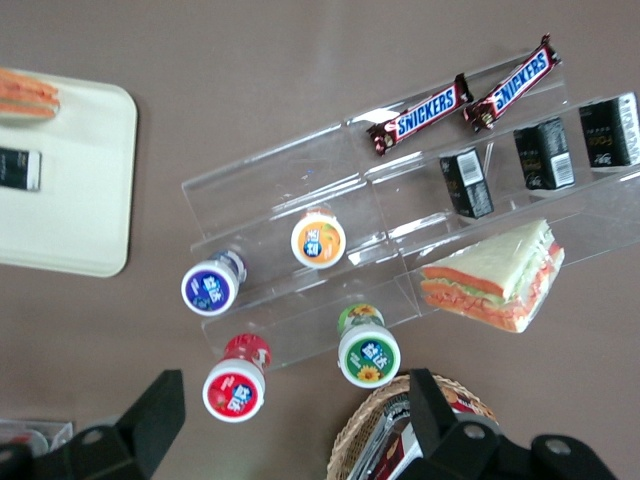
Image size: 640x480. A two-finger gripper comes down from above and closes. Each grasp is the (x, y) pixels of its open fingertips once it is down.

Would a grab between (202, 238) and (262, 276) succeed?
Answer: No

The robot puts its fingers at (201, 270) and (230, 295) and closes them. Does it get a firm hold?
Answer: No

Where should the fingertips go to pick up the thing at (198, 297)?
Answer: [[190, 258], [240, 306]]

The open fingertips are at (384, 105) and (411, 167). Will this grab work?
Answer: No

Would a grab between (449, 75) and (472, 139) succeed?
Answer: Yes

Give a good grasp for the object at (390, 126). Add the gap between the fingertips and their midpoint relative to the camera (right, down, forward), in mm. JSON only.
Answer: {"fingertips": [[450, 75], [474, 138]], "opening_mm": 90, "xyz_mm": [186, -179, 515]}

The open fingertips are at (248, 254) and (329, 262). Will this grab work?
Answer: No

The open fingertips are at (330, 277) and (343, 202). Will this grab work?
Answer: Yes

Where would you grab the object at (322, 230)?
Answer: [[283, 235], [352, 238]]

